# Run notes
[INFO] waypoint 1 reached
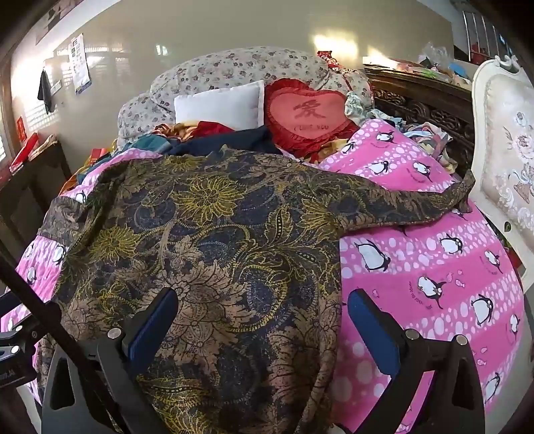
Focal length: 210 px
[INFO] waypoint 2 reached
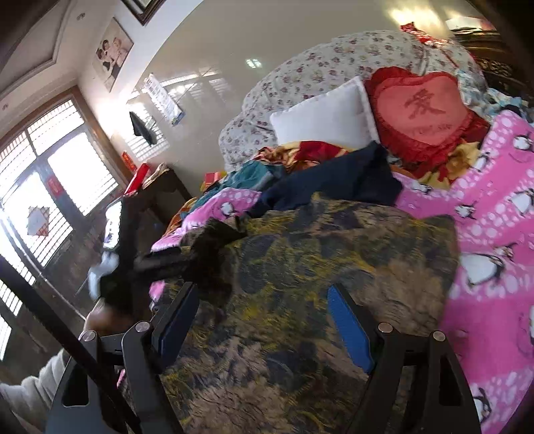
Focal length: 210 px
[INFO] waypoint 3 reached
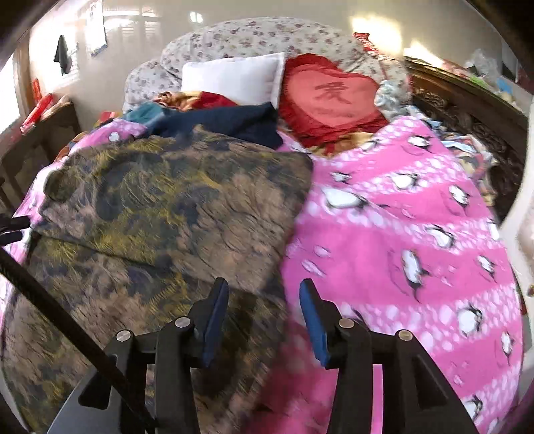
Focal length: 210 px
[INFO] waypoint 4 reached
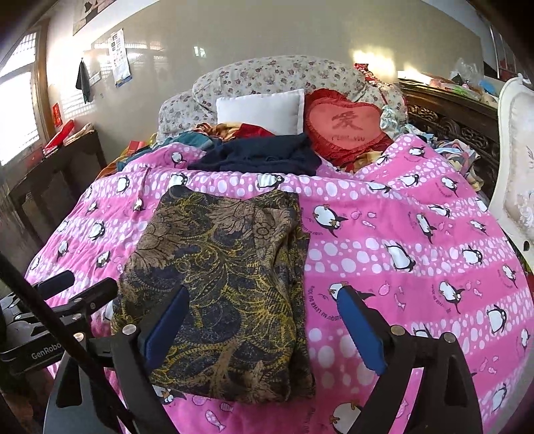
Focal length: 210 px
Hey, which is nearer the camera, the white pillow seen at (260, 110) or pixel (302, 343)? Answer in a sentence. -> Between the white pillow seen at (260, 110) and pixel (302, 343), the one that comes first in depth is pixel (302, 343).
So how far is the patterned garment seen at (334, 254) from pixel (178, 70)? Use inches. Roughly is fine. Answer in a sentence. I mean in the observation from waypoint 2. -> The vector from the patterned garment seen at (334, 254) to pixel (178, 70) has a length of 63 in.
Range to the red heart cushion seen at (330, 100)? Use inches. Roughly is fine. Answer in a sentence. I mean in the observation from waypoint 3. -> The red heart cushion seen at (330, 100) appears at a camera distance of 21 in.
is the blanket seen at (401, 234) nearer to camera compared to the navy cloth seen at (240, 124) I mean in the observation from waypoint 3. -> Yes.
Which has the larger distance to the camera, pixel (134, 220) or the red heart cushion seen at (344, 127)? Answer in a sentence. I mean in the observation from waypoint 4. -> When pixel (134, 220) and the red heart cushion seen at (344, 127) are compared by camera distance, the farther is the red heart cushion seen at (344, 127).
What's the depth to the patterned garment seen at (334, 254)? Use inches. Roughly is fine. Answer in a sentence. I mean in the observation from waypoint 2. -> From the lens, the patterned garment seen at (334, 254) is about 8 in away.
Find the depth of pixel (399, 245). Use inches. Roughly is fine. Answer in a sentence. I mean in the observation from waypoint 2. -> Looking through the camera, pixel (399, 245) is about 6 in away.
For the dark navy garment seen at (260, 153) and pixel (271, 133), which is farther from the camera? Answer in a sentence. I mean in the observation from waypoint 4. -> Between the dark navy garment seen at (260, 153) and pixel (271, 133), the one lying at greater depth is pixel (271, 133).
